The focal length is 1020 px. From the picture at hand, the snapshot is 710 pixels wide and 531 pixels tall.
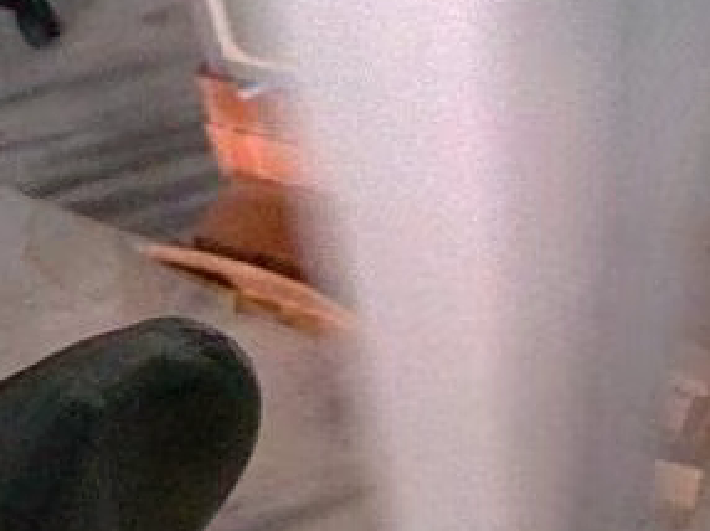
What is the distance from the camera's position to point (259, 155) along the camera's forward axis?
1021mm

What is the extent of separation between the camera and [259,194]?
40.82 inches

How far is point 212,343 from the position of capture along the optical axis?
0.324 feet

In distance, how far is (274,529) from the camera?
89.1 centimetres

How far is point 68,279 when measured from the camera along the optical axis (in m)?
1.11

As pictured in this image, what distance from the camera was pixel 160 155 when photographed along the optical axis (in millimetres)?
1211

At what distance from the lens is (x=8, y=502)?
2.59 inches

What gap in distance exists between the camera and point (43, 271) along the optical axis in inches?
44.10
